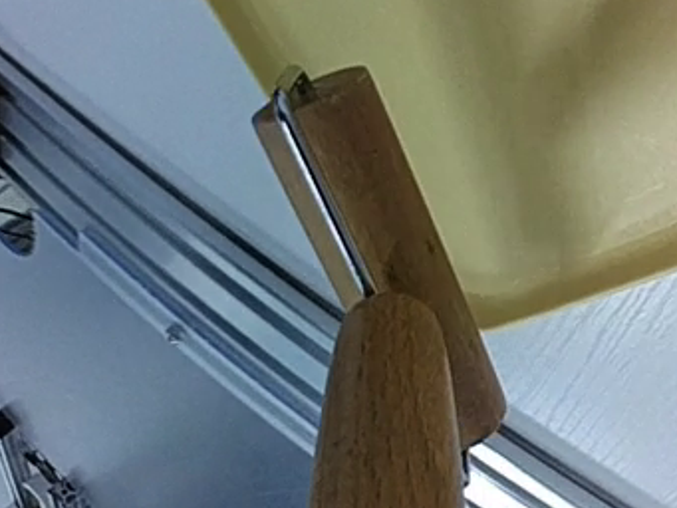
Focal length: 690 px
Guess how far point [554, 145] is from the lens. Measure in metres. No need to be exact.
0.20 metres
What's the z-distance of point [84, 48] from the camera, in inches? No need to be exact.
13 inches
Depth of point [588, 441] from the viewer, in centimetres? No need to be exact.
25 centimetres
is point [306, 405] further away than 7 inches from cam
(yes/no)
yes
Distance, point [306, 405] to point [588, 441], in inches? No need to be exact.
5 inches
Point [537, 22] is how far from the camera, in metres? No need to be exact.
0.19 metres
